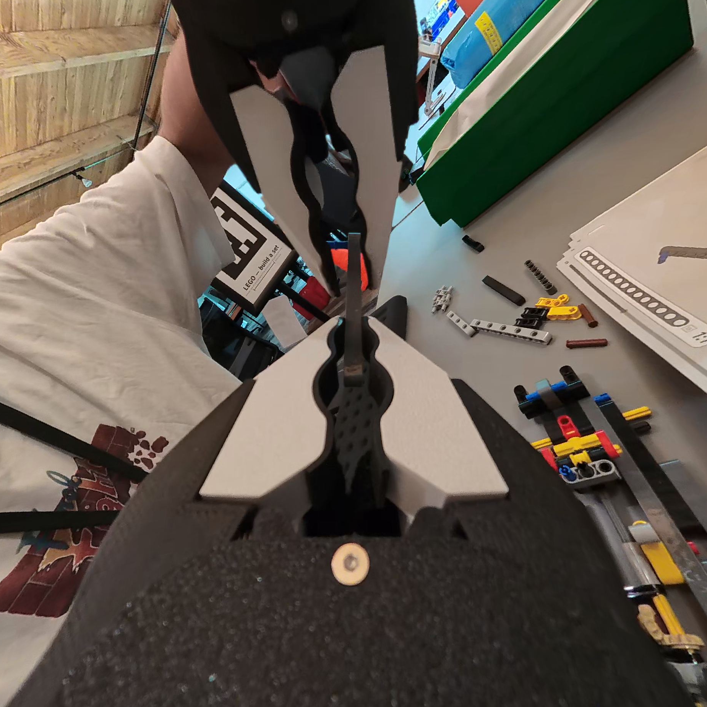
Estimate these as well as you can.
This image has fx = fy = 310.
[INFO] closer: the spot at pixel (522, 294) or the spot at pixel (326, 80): The spot at pixel (326, 80).
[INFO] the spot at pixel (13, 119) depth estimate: 3098 millimeters.
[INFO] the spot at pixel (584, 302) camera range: 238 millimeters.
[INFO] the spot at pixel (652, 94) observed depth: 307 millimeters.
